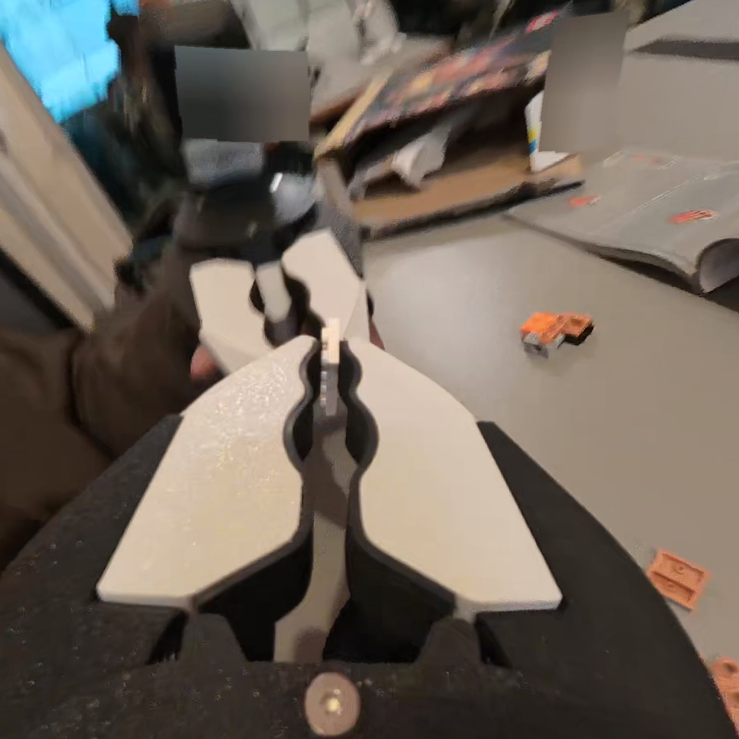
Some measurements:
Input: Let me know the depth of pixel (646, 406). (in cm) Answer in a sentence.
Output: Pixel (646, 406) is at a depth of 24.5 cm.
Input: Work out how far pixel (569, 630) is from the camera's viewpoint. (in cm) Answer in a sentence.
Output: The z-distance from the camera to pixel (569, 630) is 6.3 cm.
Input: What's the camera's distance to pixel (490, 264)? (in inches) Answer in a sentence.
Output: The estimated depth of pixel (490, 264) from the camera is 15.2 in.
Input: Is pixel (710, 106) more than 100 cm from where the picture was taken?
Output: Nope
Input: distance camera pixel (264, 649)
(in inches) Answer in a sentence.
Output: Measured from the camera, pixel (264, 649) is 8.4 in away.
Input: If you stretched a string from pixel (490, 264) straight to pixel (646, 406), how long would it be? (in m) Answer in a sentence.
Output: Between pixel (490, 264) and pixel (646, 406), the distance is 0.177 m.
